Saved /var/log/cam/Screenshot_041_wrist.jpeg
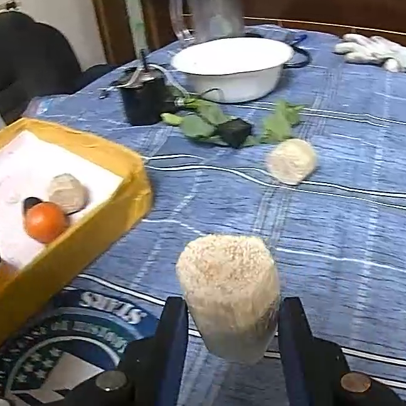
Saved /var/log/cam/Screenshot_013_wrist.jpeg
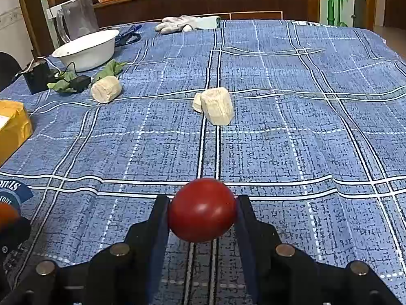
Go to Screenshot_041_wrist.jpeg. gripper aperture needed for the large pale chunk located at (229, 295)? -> 28 mm
